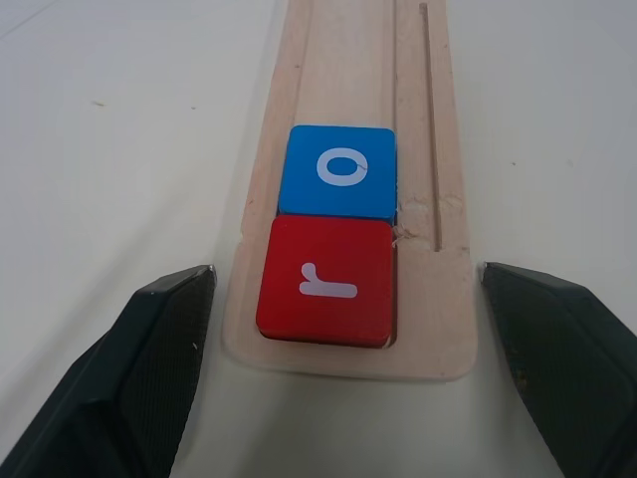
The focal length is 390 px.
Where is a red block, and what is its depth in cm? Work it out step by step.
Pixel: (328, 274)
Edges: (264, 275), (391, 285)
Size in pixels = sqrt((391 - 264)**2 + (285 - 275)**2) = 127 px
True size ~ 2.8 cm
Distance from the camera = focal length * true size / size in pixels = 390 * 2.8 / 127 = 8.6 cm
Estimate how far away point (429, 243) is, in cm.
9.6
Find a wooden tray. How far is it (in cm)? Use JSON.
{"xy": [361, 62], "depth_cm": 13.8}
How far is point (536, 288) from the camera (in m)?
0.077
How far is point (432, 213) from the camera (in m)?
0.100
